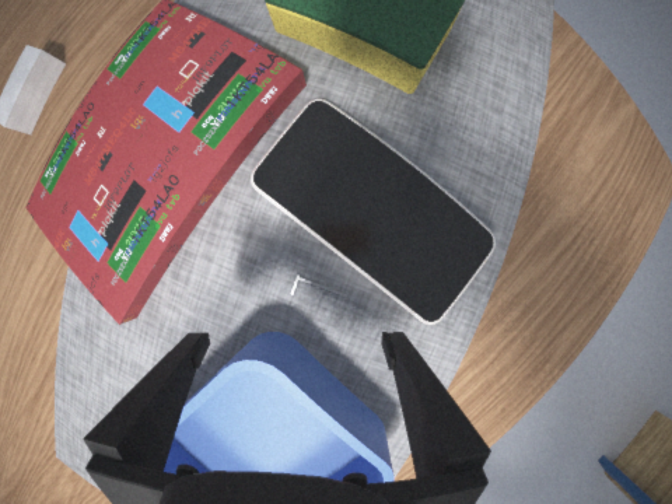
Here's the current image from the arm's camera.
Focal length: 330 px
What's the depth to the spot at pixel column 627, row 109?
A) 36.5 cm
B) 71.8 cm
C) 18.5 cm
C)
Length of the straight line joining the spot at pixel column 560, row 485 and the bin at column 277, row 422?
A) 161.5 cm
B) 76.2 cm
A)
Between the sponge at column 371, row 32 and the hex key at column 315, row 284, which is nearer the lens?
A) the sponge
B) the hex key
A)
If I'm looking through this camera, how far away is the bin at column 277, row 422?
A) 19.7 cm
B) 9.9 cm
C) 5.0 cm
A)
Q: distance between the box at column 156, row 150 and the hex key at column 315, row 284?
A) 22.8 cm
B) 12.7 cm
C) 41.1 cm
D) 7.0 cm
B)
